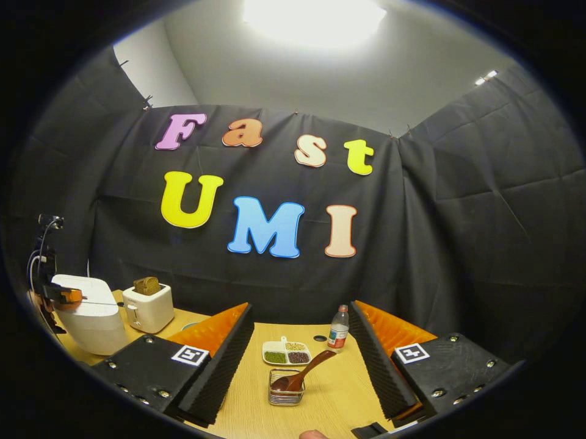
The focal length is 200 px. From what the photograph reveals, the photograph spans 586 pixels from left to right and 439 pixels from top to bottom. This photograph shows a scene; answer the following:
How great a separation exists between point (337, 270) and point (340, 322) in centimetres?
43.7

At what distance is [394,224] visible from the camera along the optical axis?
99.3 centimetres

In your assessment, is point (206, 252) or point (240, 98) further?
point (240, 98)

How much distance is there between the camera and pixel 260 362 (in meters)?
0.440

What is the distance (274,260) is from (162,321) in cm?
61.3

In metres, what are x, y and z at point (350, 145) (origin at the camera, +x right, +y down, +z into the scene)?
(0.383, -0.575, 1.219)

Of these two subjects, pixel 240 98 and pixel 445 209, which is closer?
pixel 445 209

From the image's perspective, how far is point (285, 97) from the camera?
218.9cm

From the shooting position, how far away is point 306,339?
0.607m

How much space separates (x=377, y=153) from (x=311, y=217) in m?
0.754

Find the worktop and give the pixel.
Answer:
(336, 391)

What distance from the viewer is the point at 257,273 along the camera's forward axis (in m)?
0.913

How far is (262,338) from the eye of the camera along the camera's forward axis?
23.66 inches

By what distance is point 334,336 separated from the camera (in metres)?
0.510

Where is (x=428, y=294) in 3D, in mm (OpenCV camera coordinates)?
(608, 385, 672)

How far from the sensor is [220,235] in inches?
36.57

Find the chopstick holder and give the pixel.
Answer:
(285, 395)

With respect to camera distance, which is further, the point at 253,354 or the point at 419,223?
the point at 419,223

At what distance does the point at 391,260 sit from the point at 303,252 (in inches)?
18.16
